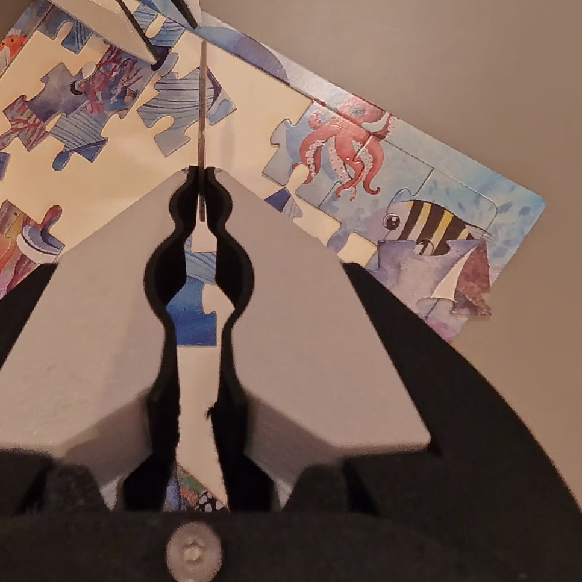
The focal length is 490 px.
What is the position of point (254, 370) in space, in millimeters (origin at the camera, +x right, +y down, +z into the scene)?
(-7, 11, 77)

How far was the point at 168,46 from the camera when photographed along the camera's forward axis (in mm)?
251

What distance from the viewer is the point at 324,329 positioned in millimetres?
85

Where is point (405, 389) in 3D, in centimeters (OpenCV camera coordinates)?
(1.5, 1.3, 7.9)

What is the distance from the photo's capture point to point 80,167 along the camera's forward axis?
0.250 m

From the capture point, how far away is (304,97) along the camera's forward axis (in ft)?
0.814

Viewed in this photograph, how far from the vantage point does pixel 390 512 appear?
0.211ft

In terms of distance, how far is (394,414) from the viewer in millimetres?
75

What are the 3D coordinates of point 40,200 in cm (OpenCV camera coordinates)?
(-14.4, -5.1, 24.9)

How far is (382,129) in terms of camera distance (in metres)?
0.247

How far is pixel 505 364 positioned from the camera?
24.1cm

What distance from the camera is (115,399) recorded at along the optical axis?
0.068 meters
